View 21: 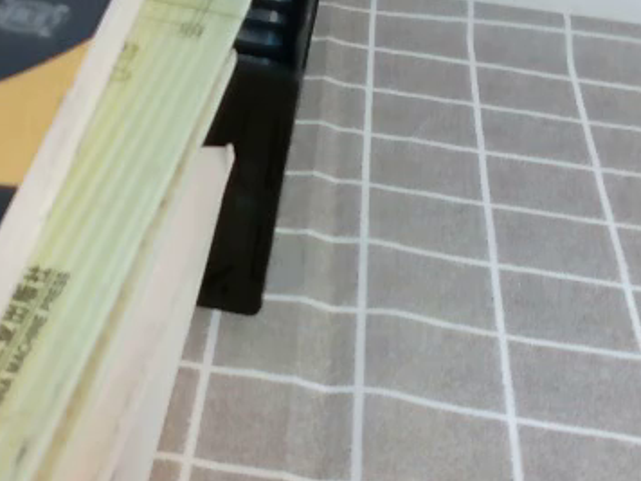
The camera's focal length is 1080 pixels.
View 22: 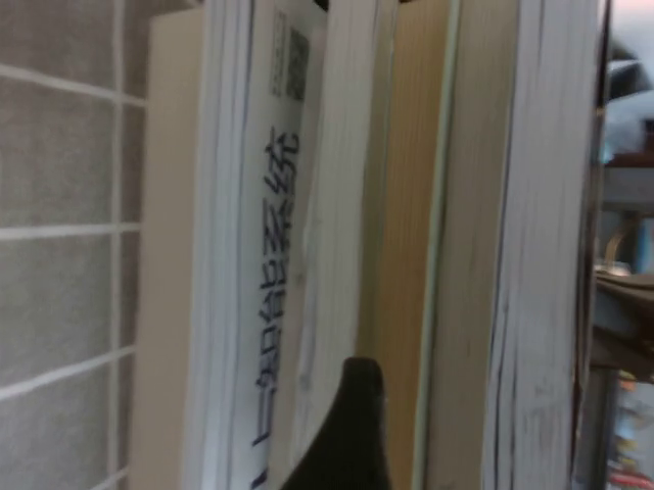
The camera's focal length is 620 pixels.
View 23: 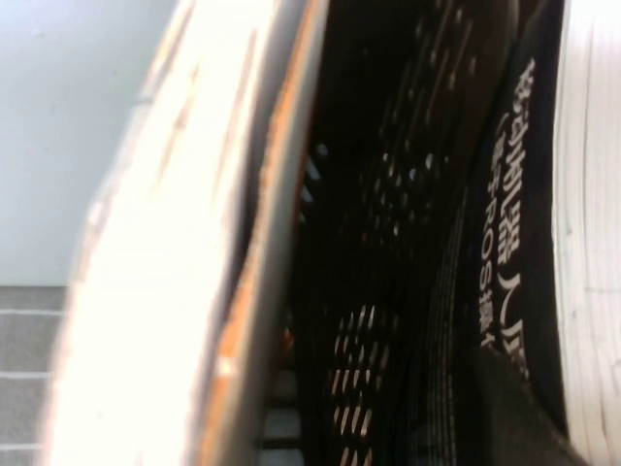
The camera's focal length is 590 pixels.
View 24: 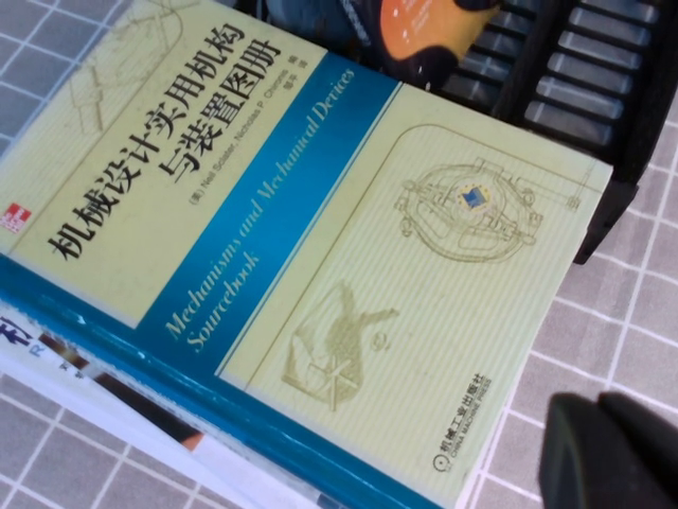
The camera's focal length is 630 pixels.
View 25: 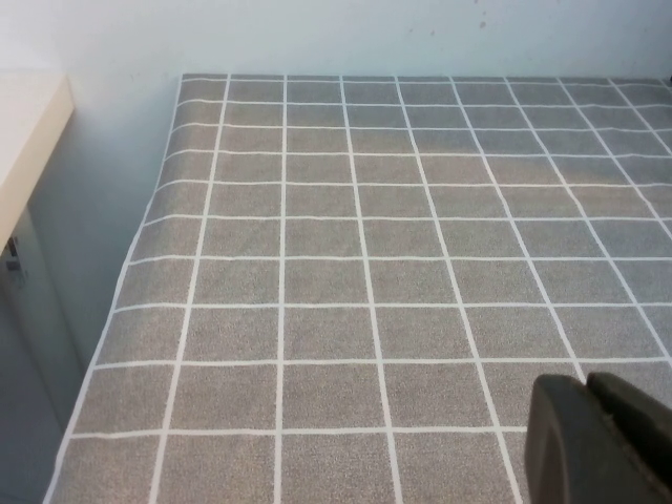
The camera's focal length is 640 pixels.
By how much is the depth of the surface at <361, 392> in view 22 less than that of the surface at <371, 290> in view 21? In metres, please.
0.287
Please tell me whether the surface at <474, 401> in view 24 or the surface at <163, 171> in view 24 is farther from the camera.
surface at <163, 171> in view 24
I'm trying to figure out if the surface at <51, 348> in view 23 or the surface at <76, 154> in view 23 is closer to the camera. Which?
surface at <76, 154> in view 23
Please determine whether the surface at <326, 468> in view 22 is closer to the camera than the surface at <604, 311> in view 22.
Yes.
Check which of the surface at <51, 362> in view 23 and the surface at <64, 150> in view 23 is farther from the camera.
surface at <51, 362> in view 23
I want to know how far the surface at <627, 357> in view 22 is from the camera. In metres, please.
0.358
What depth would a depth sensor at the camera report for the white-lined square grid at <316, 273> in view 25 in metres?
0.375
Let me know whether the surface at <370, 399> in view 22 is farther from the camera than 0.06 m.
Yes.
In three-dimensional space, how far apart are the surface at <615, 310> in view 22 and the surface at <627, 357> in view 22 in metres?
0.027
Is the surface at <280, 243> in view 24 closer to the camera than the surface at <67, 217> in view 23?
Yes.
